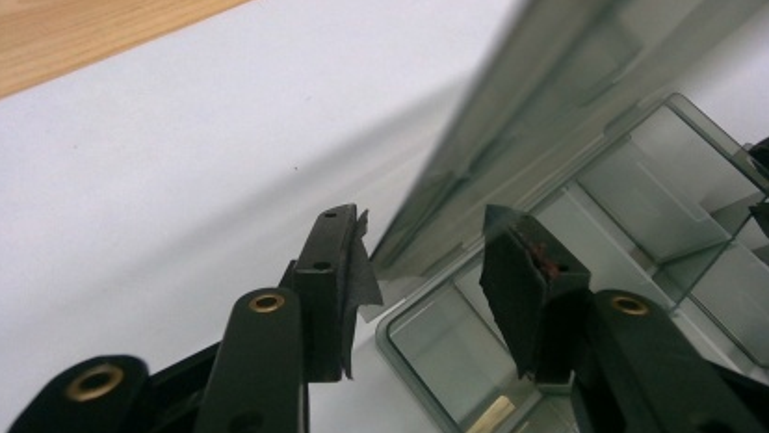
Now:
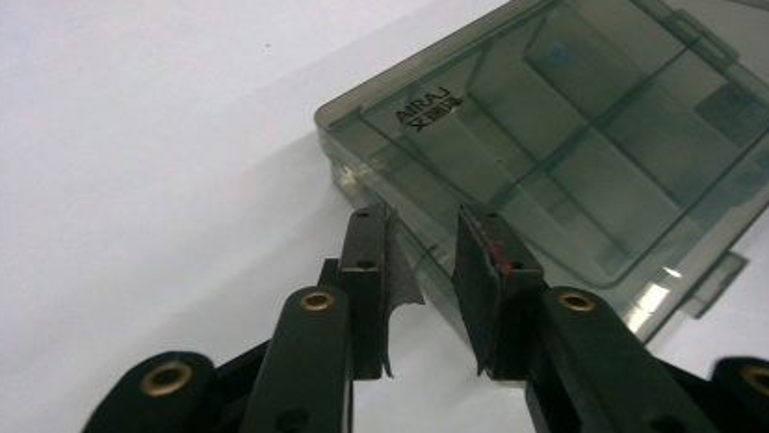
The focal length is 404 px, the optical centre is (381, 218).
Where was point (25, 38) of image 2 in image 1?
[13, 164]
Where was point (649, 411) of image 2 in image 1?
on the gripper
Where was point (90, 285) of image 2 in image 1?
out of view
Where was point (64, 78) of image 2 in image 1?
[59, 218]
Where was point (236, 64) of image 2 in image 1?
[261, 194]
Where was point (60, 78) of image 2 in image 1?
[54, 218]
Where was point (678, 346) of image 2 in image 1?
out of view
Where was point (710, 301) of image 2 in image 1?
out of view
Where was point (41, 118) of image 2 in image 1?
[31, 273]
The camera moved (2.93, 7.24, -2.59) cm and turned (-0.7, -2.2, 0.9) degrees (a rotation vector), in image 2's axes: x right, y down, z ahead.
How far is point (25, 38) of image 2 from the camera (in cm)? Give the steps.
Same point in image 1: (13, 164)
Lens distortion: small
With the camera's turn undone = (13, 164) rotated by (0.7, 2.2, -0.9) degrees = (39, 166)
Parallax in y = 166 - 38 = 128 px
Pixels from centre = 166 - 218 = -52 px
Depth = (focal length * move down - pixels from centre * move ahead) / parallax = (404 * 7.24 - (-52) * (-2.59)) / 128 = (2924.96 - 134.68) / 128 = 2790.28 / 128 = 21.8 cm
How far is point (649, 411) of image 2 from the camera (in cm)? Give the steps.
Same point in image 1: it moves with the camera, so can't triangulate
Depth by eye ≈ 4.8 cm
